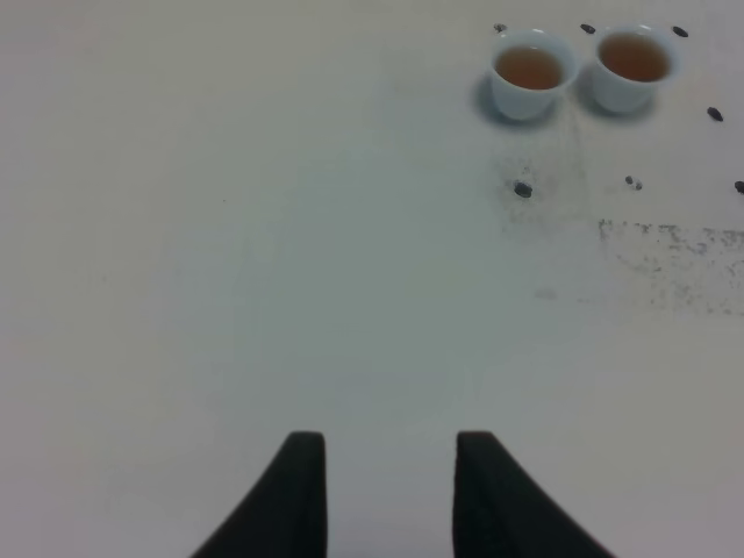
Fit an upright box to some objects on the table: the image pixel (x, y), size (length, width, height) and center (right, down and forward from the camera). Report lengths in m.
1. white cup: [516, 104], [0.053, 0.050, 0.044], [0.100, -0.124, 0.460] m

